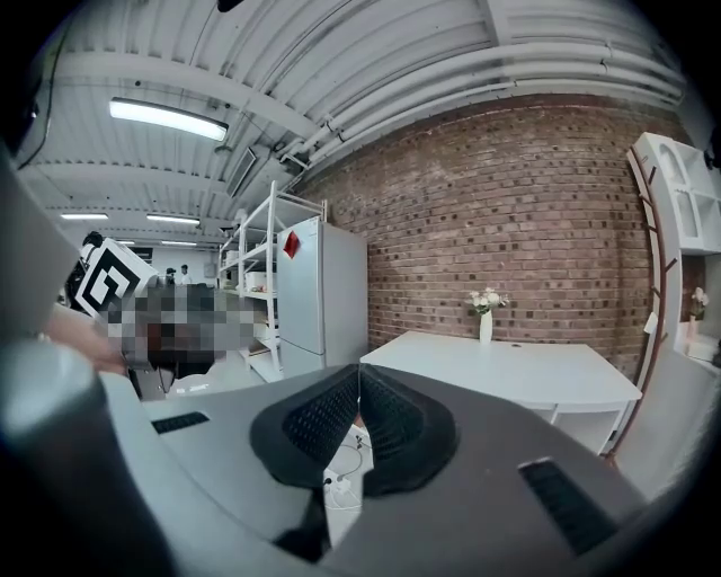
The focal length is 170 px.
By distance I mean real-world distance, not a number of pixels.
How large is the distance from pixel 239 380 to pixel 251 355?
0.356 metres

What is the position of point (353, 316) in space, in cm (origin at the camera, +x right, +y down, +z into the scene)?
(-6.3, 23.5, 129.0)

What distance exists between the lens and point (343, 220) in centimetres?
171.3

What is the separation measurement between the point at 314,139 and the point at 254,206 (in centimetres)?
227.6

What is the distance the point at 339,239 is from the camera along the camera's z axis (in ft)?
3.814

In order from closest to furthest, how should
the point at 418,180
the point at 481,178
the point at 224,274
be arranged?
the point at 481,178 < the point at 418,180 < the point at 224,274

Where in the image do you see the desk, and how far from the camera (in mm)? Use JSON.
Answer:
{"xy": [507, 365], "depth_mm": 599}

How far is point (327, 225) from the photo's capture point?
106.3cm

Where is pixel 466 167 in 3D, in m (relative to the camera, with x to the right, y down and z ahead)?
(0.761, -0.852, 0.976)

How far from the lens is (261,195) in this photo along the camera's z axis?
8.266 ft

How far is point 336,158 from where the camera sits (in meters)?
1.772

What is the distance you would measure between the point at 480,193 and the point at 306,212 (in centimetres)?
159.5

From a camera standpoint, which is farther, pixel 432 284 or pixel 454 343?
pixel 432 284

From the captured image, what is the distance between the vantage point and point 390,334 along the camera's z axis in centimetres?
139.4

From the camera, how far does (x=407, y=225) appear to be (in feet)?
4.226

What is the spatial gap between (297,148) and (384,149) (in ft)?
3.118

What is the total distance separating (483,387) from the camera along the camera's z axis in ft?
1.617

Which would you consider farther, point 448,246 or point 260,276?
point 260,276
